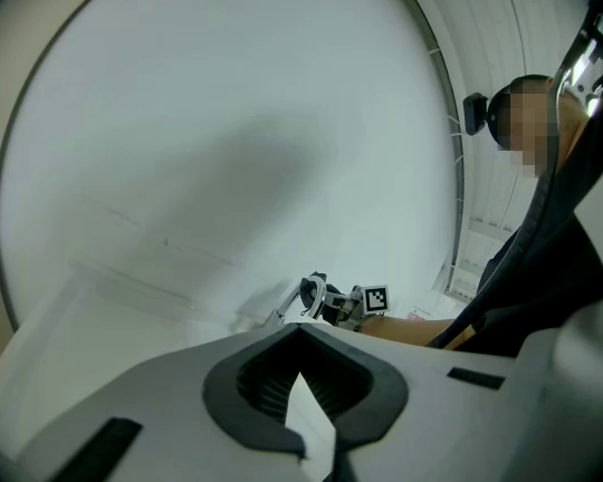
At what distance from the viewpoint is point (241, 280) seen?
1.411 feet

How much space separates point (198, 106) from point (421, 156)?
1.149 metres

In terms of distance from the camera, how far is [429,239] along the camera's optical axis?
1375 mm

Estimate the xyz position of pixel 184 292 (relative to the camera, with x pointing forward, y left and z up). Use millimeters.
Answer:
(351, 283, -127)

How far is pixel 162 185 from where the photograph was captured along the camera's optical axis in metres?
0.270

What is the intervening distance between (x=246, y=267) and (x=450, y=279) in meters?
5.844

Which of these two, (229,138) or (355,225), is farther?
(355,225)

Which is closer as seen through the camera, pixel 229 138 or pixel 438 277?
pixel 229 138

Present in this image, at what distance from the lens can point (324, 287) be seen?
1.323 ft

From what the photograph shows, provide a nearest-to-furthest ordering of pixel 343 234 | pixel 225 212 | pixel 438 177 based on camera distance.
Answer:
1. pixel 225 212
2. pixel 343 234
3. pixel 438 177

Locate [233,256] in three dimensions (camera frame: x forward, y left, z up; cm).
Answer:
(40.1, 16.8, -3.8)

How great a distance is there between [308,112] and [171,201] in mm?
407

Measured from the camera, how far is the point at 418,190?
926mm

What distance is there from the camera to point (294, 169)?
425 mm

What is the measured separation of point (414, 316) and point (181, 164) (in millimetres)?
1369

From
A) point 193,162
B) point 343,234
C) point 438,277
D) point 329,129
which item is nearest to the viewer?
point 193,162

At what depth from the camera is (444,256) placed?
229.8cm

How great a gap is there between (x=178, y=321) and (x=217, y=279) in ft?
0.513

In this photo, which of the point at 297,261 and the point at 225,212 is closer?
the point at 225,212

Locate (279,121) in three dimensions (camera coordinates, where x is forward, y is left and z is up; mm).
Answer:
(361, 53, 296)

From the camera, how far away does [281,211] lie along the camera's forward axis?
44.2 centimetres

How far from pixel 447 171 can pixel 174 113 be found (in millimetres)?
2034

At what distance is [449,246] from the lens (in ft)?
7.924
